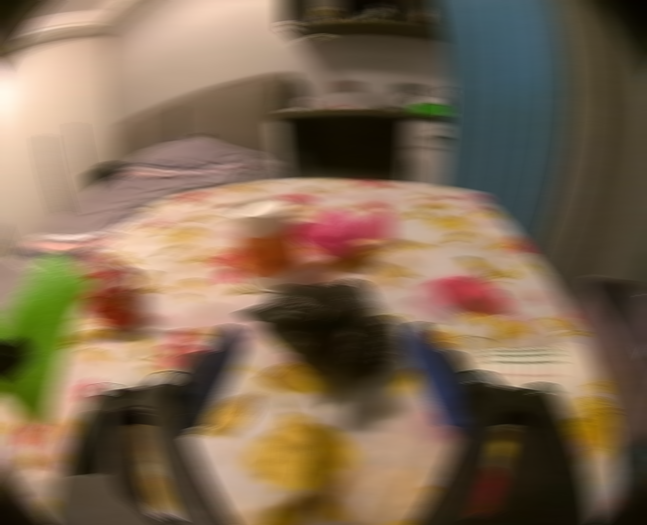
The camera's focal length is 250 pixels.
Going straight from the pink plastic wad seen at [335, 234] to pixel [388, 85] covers 1727 mm.
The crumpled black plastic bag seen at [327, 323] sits 142 mm from the camera.
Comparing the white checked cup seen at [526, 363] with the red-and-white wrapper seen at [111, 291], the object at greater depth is the red-and-white wrapper.
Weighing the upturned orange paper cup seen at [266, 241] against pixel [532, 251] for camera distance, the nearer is the upturned orange paper cup seen at [266, 241].
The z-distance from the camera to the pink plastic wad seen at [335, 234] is 253 mm.
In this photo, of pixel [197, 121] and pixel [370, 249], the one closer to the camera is pixel [370, 249].
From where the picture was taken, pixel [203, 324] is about 212 mm away.
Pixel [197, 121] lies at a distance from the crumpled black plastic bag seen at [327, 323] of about 1968 mm.
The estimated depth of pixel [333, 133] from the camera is 1361 mm.
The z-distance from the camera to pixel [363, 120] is 1213 mm.
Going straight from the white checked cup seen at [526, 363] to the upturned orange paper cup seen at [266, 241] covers 223 mm.
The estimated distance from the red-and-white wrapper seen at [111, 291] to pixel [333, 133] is 1468 mm.
